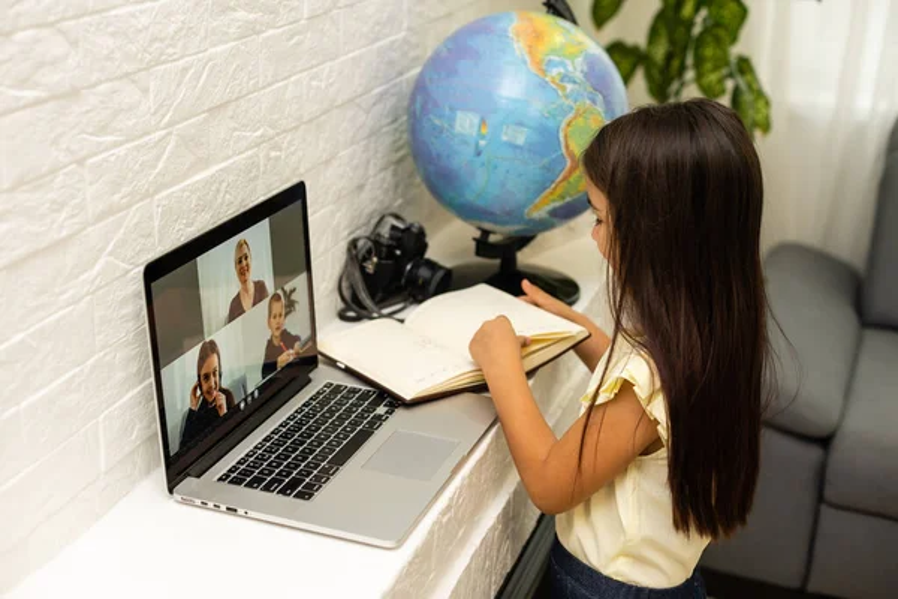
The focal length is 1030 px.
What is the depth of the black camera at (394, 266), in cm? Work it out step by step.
Edge pixels: (340, 274), (452, 273)
True size ~ 17.4 cm
Size in the image = sqrt((452 - 340)**2 + (274 - 273)**2) = 112 px
Depth = focal length * true size / size in the image = 1030 * 17.4 / 112 = 160.0 cm
